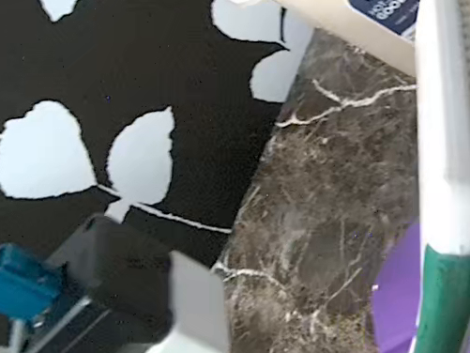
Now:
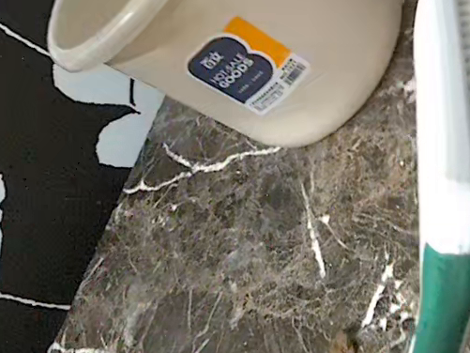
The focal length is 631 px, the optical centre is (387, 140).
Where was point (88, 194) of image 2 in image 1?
[244, 127]
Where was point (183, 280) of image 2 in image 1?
[335, 210]
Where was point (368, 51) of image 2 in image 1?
out of view
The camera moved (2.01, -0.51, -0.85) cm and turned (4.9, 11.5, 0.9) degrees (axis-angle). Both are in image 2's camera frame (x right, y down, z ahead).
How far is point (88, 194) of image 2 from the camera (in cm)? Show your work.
In image 1: (244, 127)
Lens distortion: small
Corrected for the turn = (244, 127) rotated by (-4.9, -11.5, -0.9) degrees = (102, 186)
Parallax in x = 102 - 88 = 14 px
Pixels from centre = 102 - 387 = -285 px
Depth = (focal length * move right - pixels from centre * move ahead) / parallax = (631 * 2.01 - (-285) * (-0.85)) / 14 = (1268.31 - 242.25) / 14 = 1026.06 / 14 = 73.3 cm
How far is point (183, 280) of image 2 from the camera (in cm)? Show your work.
In image 1: (335, 210)
Lens distortion: small, but non-square pixels can throw off triangulation
Estimated depth: about 54.1 cm
